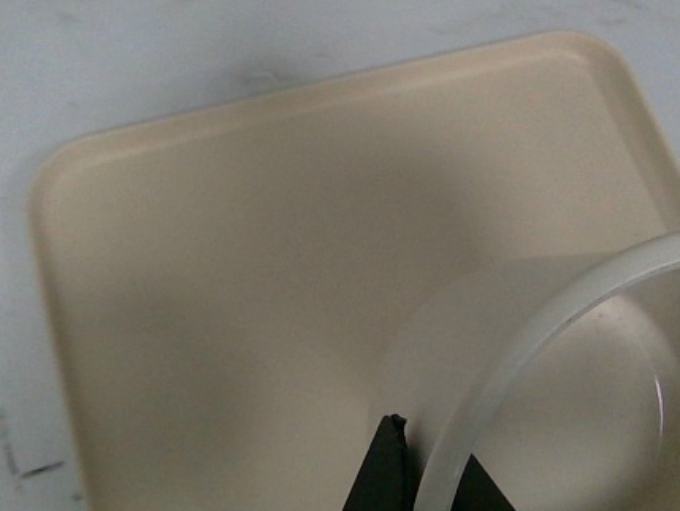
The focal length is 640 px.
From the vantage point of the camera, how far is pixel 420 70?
1.054ft

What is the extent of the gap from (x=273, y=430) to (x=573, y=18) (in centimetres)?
26.8

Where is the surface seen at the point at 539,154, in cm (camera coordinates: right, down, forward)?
(9.8, -4.9, 31.2)

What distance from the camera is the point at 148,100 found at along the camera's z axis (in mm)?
302

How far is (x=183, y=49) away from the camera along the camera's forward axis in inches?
12.42

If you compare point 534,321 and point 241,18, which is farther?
point 241,18

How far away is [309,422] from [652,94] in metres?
0.246

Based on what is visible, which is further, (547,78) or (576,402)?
(547,78)

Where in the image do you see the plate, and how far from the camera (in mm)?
(235, 265), 277 mm

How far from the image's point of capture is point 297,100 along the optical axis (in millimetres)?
307

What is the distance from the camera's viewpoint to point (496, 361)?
0.075 m

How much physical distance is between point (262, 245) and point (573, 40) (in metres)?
0.198

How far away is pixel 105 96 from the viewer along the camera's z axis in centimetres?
30.1

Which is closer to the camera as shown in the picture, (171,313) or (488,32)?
(171,313)

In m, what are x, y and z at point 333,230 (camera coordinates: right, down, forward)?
(-0.003, -0.011, 0.287)

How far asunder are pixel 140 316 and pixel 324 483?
0.103 m

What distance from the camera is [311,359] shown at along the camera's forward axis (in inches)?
10.45

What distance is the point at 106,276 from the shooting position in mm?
269
